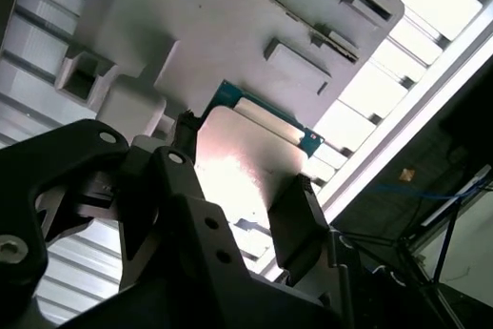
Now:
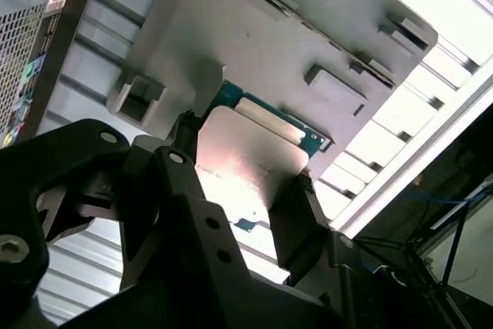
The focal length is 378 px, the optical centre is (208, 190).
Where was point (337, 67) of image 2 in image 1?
[298, 41]
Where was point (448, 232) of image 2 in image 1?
[440, 229]
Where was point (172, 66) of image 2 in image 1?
[122, 41]
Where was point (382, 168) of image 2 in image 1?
[352, 153]
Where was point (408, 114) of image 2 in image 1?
[379, 95]
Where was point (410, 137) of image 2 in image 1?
[381, 120]
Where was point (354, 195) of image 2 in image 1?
[324, 183]
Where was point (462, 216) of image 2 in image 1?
[453, 213]
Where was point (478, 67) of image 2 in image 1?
[449, 42]
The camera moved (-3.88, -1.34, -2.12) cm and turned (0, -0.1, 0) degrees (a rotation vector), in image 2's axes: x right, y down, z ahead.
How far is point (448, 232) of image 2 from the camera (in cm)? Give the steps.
Match in image 1: (440, 229)
Lens distortion: small
With the camera's turn undone = (440, 229) rotated by (0, 0.1, 0) degrees = (441, 229)
Shift in x = 441 - 448 = -7 px, too small to triangulate
Depth: about 128.7 cm
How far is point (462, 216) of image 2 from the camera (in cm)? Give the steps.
Match in image 1: (453, 213)
Lens distortion: small
With the camera's turn undone = (453, 213) rotated by (0, 0.1, 0) degrees = (454, 213)
Shift in x = 454 - 462 = -8 px, too small to triangulate
Depth: about 120.4 cm
